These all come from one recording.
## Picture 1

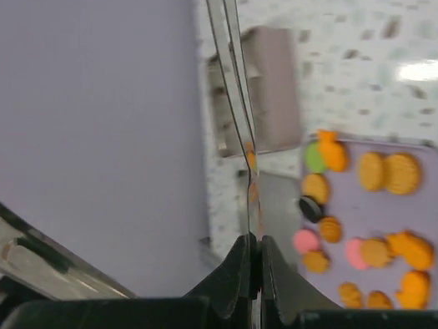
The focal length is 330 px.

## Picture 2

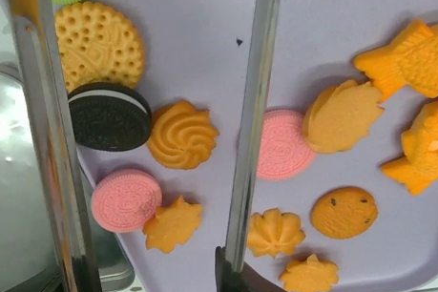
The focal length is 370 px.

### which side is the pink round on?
left

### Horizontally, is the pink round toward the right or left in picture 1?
right

